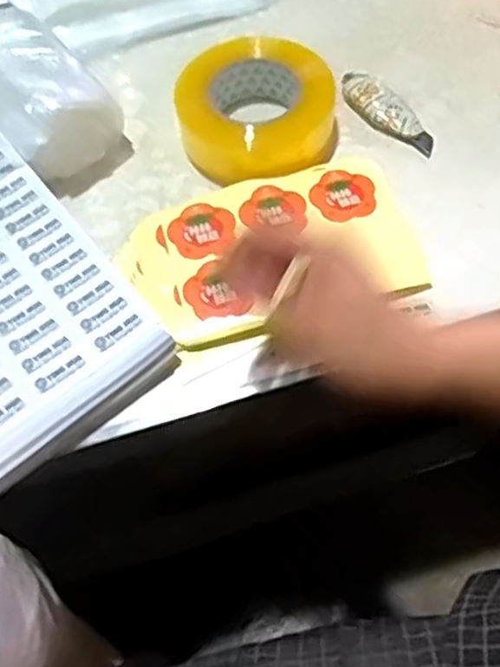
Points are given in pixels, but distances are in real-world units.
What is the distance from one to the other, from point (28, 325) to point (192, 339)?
0.119 m

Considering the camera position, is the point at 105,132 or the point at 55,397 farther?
the point at 105,132

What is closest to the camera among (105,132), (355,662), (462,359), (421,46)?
(462,359)

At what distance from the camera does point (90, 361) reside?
48.5 centimetres

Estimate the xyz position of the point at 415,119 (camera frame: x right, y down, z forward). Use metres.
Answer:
(0.149, -0.193, 0.604)

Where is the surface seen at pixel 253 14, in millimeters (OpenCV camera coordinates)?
(4, -338, 700)

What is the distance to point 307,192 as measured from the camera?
0.566 meters

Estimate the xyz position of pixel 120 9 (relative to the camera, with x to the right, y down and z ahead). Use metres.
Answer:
(-0.134, -0.335, 0.684)

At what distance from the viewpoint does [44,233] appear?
538 mm

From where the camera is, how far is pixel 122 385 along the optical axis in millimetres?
490

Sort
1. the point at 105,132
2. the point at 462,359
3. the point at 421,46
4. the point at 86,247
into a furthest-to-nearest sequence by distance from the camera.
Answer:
1. the point at 421,46
2. the point at 105,132
3. the point at 86,247
4. the point at 462,359

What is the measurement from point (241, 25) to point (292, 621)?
68.5 cm

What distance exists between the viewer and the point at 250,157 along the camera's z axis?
1.929 feet

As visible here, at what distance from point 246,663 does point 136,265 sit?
29.7 cm

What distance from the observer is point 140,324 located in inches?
19.46

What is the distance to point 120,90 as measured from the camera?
2.158 feet

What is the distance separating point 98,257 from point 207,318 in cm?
9.6

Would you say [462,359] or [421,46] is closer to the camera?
[462,359]

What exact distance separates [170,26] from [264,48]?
0.534 feet

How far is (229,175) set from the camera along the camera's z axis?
0.595 meters

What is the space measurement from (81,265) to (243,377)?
0.148 meters

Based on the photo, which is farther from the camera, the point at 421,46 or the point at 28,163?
the point at 421,46

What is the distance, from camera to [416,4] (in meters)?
0.703
